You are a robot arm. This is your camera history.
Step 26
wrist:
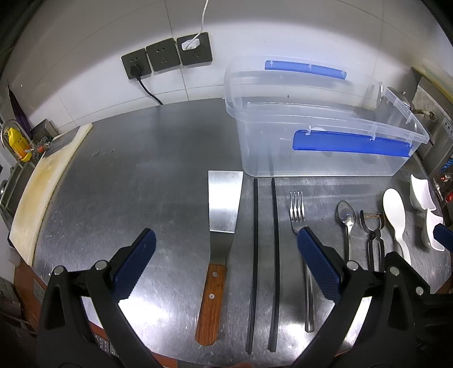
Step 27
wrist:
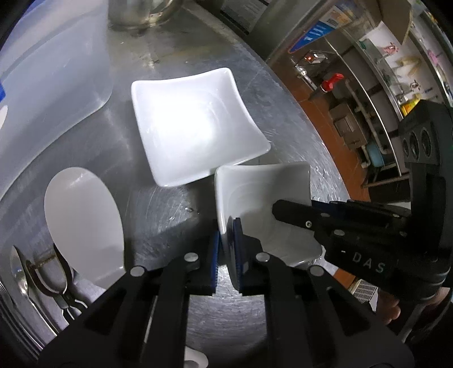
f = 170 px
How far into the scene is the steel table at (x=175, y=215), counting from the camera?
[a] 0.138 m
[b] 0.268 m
a

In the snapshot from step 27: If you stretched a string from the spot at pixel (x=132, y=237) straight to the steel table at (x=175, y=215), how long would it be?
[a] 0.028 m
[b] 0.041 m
b

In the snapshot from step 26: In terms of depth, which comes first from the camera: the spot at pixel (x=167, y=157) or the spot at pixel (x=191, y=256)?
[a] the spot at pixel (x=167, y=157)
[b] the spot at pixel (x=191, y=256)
b

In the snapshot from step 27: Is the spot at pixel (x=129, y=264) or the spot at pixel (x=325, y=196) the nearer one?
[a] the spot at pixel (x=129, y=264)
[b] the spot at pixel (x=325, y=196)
a

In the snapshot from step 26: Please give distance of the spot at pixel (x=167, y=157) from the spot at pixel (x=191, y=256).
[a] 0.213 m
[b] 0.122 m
a

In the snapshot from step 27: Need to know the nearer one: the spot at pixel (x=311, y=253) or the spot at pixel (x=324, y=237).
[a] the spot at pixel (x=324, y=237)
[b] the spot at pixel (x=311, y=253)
a

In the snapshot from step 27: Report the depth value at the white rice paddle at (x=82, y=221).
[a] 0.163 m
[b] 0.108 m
b

